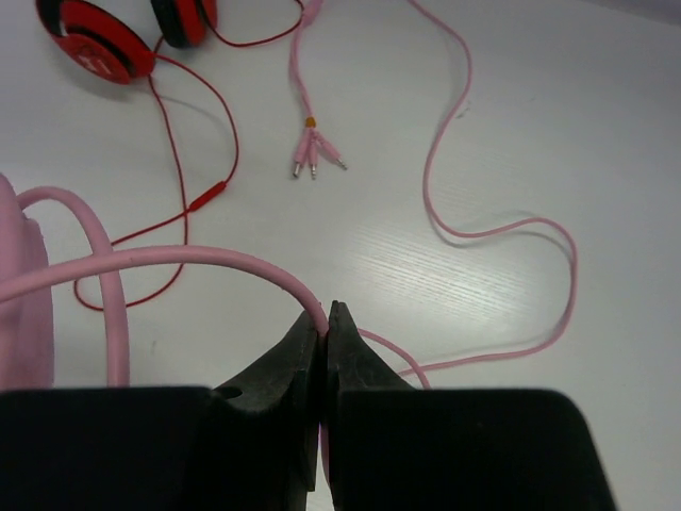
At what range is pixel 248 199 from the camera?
0.41 m

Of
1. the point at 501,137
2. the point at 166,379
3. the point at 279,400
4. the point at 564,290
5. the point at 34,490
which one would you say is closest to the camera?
the point at 34,490

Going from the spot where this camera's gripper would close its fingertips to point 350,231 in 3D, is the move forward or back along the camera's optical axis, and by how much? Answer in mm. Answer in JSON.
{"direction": "forward", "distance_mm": 260}

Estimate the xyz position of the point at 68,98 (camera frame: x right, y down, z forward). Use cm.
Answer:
(-28.6, -16.7, 43.4)

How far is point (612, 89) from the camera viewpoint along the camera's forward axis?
45.2 cm

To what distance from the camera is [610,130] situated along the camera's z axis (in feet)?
1.45

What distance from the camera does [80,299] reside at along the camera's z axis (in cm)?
38.6

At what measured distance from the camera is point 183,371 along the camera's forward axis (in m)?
0.38

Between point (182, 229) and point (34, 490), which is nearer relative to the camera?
point (34, 490)

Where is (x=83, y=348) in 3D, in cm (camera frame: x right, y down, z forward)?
(-23.6, 8.2, 37.9)

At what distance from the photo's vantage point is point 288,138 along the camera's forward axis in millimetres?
430

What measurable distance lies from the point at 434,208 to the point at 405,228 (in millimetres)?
36

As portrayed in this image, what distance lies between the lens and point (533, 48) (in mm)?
462

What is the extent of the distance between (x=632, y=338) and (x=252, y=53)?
1.566 feet

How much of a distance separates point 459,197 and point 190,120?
0.935 feet

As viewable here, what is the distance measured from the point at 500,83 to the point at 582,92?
0.09 meters

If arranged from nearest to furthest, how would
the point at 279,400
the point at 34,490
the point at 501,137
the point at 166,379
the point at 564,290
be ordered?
the point at 34,490 → the point at 279,400 → the point at 166,379 → the point at 564,290 → the point at 501,137

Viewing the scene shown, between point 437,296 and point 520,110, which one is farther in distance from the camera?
point 520,110

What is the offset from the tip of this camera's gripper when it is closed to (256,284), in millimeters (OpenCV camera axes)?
(-75, 5, 246)

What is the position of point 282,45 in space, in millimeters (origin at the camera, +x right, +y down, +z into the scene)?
(-65, -232, 455)

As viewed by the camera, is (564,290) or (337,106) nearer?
(564,290)

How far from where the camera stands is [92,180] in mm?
414

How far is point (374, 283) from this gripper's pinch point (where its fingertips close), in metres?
0.25

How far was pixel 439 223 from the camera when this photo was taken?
0.41 metres

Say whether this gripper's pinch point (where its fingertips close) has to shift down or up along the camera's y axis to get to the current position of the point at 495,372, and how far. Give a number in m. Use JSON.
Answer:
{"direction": "down", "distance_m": 0.084}

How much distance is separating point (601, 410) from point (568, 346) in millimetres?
61

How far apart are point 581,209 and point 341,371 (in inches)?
16.41
